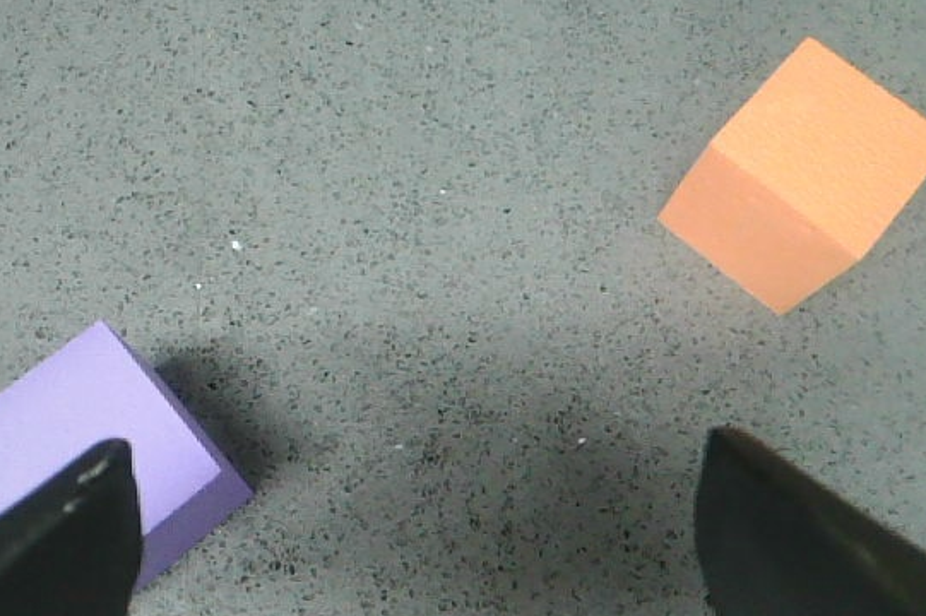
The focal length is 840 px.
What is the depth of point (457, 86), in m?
0.355
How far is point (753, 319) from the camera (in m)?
0.324
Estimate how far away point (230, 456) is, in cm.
29.8
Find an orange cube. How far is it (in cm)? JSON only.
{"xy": [803, 180], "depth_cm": 27.7}
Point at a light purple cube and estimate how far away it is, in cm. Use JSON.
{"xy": [91, 394], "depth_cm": 24.4}
